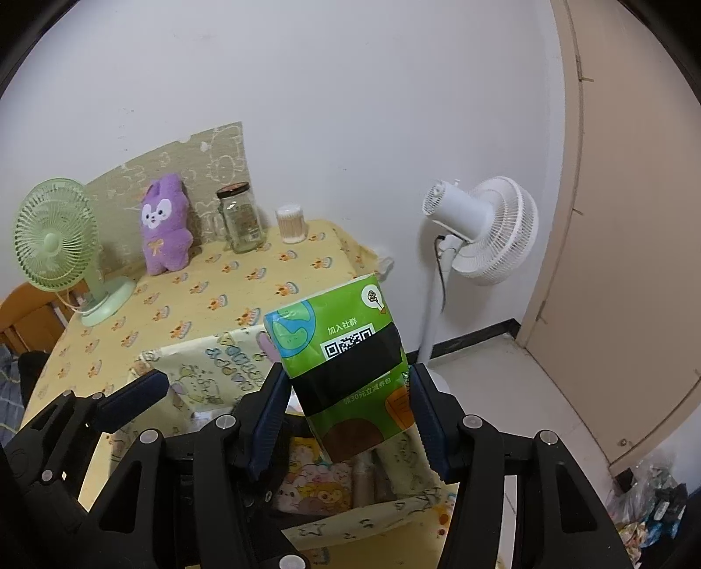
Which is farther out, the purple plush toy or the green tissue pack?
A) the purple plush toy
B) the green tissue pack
A
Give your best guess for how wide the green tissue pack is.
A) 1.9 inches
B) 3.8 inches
A
